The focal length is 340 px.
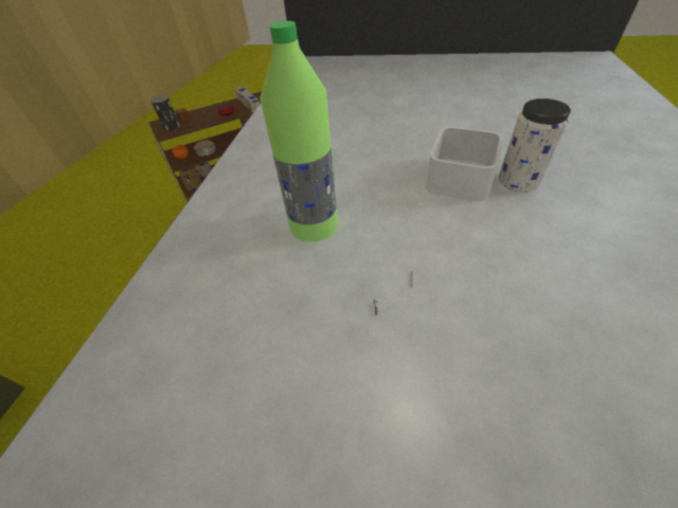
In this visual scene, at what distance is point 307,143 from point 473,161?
1.382ft

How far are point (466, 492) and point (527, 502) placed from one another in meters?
0.056

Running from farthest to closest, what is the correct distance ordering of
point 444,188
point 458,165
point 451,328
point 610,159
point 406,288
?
1. point 610,159
2. point 444,188
3. point 458,165
4. point 406,288
5. point 451,328

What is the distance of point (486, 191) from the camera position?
0.615m

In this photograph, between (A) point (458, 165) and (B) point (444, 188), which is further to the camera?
(B) point (444, 188)

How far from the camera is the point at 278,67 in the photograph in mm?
402

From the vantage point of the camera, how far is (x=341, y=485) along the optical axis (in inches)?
13.43

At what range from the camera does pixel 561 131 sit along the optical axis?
1.811 ft

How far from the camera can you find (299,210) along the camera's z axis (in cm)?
53.5

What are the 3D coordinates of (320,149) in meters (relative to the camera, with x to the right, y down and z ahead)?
(-0.026, -0.146, 0.469)

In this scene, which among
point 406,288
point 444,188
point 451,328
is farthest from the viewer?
point 444,188

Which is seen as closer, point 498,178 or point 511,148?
point 511,148

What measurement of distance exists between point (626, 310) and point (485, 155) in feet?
1.241

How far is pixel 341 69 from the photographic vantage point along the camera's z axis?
45.40 inches

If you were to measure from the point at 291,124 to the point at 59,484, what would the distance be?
480 mm

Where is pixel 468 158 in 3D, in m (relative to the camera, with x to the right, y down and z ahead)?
(0.275, -0.203, 0.712)

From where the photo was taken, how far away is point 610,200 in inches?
23.99

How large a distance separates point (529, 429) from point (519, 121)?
0.475 m

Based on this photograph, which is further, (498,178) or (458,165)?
(498,178)

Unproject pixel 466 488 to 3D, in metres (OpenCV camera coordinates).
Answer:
(0.126, 0.232, 0.333)

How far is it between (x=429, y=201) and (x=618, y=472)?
1.485ft

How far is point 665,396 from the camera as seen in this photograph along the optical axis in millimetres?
379

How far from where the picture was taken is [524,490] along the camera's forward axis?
0.329 m
